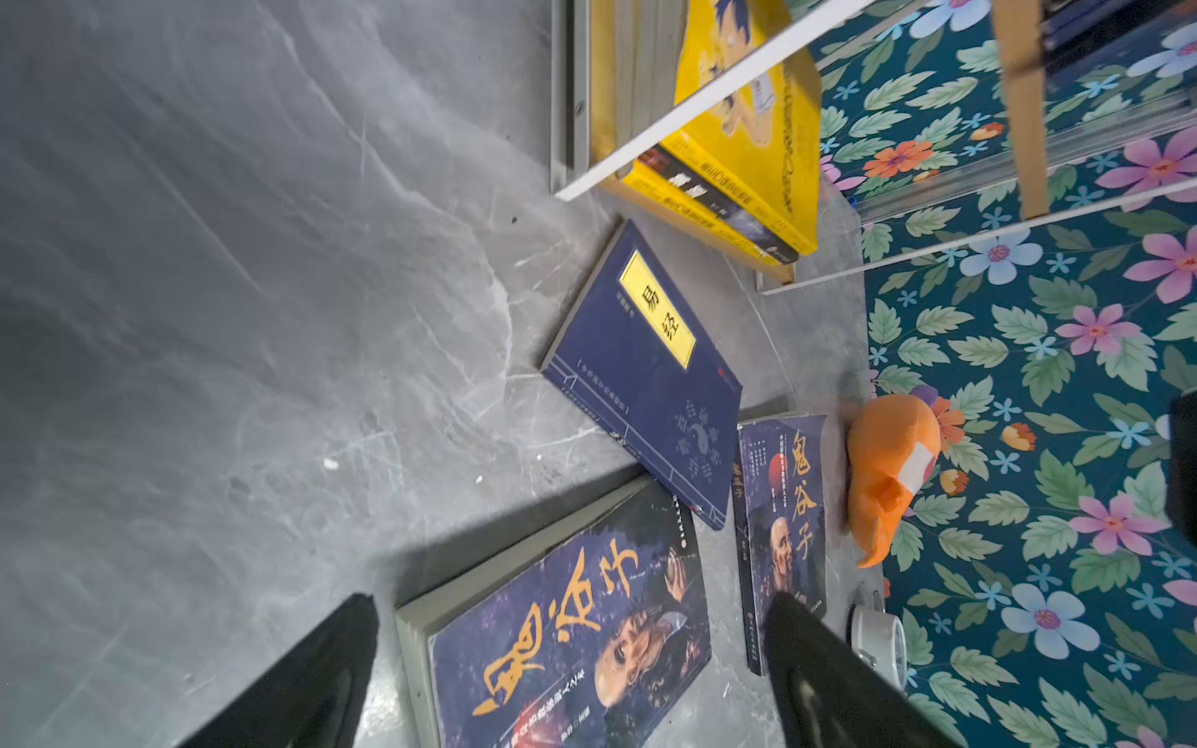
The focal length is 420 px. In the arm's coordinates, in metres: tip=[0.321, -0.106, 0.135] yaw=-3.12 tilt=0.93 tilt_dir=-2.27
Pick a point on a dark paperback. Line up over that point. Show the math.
Dark paperback: pixel (558, 658)
Going straight down, the gripper lands at: (382, 542)
Gap right in the image: about 0.091 m
Gap up in the image: about -0.064 m
Image right, in the arm's axes = (cos(yaw), sin(yaw)) = (cos(-3.12), sin(-3.12)) = (-1.000, -0.022)
Image up, in the arm's axes = (-sin(yaw), cos(yaw)) = (0.022, -1.000)
Move = gap right * image right + gap up * image up = 0.091 * (-1.000, -0.022) + (-0.064) * (0.022, -1.000) = (-0.092, 0.062) m
Goal = tip + move = (0.321, -0.106) + (-0.092, 0.062) = (0.229, -0.044) m
Distance to move = sqrt((-0.092)^2 + 0.062^2) = 0.111 m
Lined up before moving (within 0.02 m)? 0.111 >= 0.02, so no
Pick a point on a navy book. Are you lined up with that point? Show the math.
Navy book: pixel (633, 359)
Going straight down, the gripper lands at: (382, 542)
Gap right in the image: about 0.157 m
Gap up in the image: about 0.098 m
Image right, in the arm's axes = (cos(yaw), sin(yaw)) = (cos(-3.12), sin(-3.12)) = (-1.000, -0.022)
Image up, in the arm's axes = (-sin(yaw), cos(yaw)) = (0.022, -1.000)
Move = gap right * image right + gap up * image up = 0.157 * (-1.000, -0.022) + 0.098 * (0.022, -1.000) = (-0.155, -0.101) m
Goal = tip + move = (0.321, -0.106) + (-0.155, -0.101) = (0.166, -0.207) m
Distance to move = sqrt((-0.155)^2 + (-0.101)^2) = 0.185 m
Lined up (within 0.02 m)? 0.185 >= 0.02, so no
